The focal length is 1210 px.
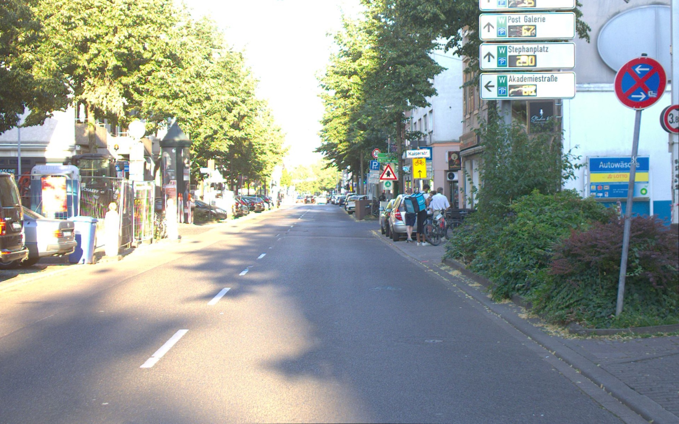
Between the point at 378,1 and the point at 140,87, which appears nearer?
the point at 140,87

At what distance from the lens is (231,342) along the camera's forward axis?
484 inches

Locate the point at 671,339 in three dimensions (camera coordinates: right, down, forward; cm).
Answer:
(331, 129, 1201)

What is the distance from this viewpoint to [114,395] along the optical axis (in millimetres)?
8947

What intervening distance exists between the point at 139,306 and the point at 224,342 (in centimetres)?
432

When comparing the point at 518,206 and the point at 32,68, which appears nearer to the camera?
the point at 518,206

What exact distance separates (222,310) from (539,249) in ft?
14.4

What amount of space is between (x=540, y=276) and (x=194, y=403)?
8066mm

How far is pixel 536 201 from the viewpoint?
1796 cm

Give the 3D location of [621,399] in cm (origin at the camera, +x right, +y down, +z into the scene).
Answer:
(212, 142, 904)

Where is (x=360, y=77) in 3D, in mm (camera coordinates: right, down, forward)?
(951, -5369, 50217)

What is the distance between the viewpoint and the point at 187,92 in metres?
40.9

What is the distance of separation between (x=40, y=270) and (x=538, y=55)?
10.7m

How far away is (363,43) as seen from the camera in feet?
161

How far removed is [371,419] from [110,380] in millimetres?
2639

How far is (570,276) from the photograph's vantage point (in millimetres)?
14010

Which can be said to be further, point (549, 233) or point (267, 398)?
point (549, 233)

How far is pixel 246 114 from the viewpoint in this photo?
6526 centimetres

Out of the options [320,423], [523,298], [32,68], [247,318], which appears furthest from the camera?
[32,68]

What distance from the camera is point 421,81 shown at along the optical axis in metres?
49.3

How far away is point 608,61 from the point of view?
35343mm

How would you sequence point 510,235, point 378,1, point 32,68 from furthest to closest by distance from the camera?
point 378,1, point 32,68, point 510,235

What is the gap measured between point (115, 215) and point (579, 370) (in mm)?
24957
